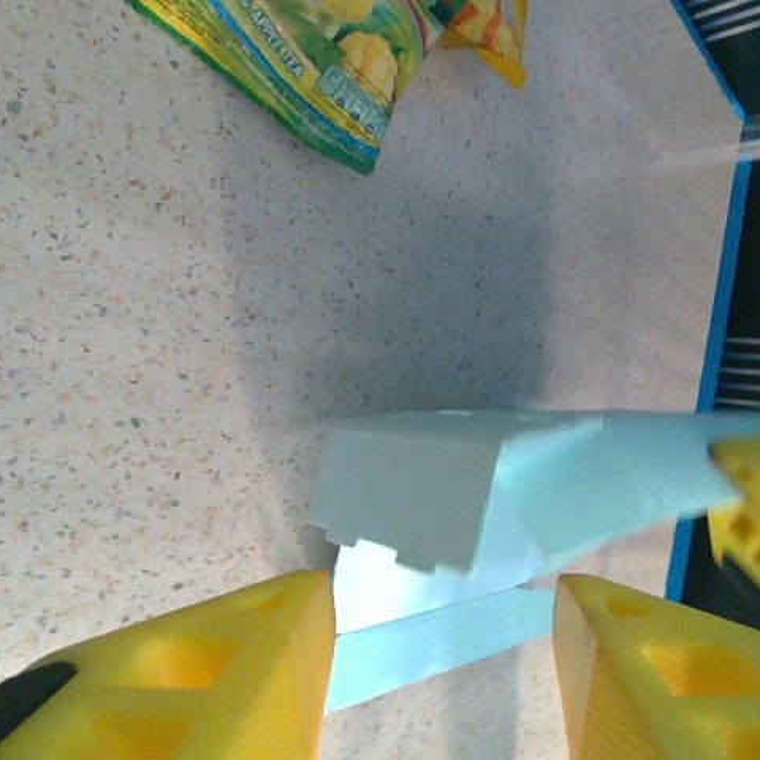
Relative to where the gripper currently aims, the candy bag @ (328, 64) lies 51 mm to the left and 74 mm up.
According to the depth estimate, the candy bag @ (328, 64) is 259 mm from the camera.
